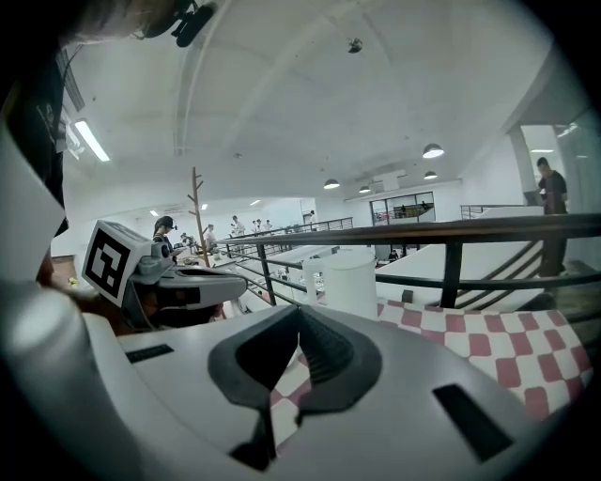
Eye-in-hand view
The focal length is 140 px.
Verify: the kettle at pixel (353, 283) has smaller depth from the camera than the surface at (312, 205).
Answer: yes
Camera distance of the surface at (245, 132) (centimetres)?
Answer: I'd estimate 287.8 centimetres.
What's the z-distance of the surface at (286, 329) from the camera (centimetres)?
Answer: That's 8.8 centimetres.
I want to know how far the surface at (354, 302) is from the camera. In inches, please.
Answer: Around 12.2 inches.
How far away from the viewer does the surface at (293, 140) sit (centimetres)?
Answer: Looks like 349.2 centimetres.
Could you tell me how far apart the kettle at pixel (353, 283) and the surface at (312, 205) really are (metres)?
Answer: About 6.050 metres.
